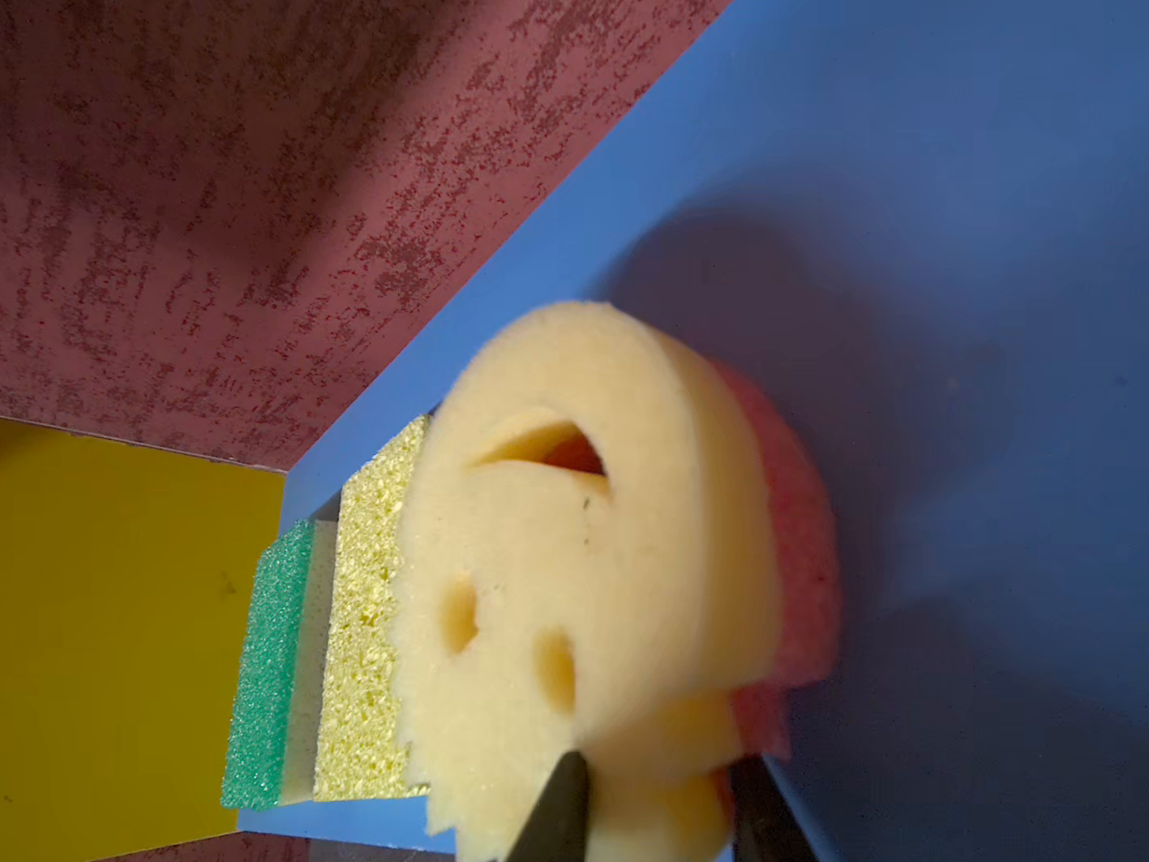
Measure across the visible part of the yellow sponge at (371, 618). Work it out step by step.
True span: about 11.7 cm
Edges: (370, 798), (372, 459)
Apparent span = sqrt((372 - 370)^2 + (798 - 459)^2) = 339 px
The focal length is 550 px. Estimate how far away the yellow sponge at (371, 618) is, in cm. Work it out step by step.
Distance = focal length * true span / apparent span = 550 * 11.7 / 339 = 19.0 cm
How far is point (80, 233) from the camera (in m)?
0.350
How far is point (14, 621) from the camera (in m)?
0.265
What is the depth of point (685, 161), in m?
0.154
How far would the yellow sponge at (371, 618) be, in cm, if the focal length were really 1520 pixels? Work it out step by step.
Distance = focal length * true span / apparent span = 1520 * 11.7 / 339 = 52.5 cm
